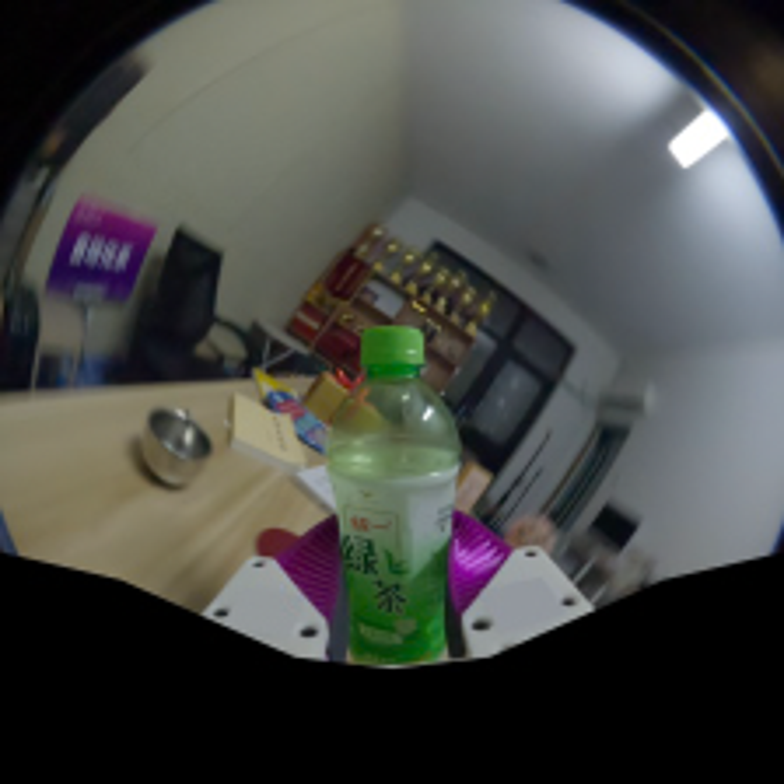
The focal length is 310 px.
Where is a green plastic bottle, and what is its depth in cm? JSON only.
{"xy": [390, 491], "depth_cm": 9.2}
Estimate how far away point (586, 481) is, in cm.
305.0
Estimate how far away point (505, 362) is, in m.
3.53
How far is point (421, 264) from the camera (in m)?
3.31
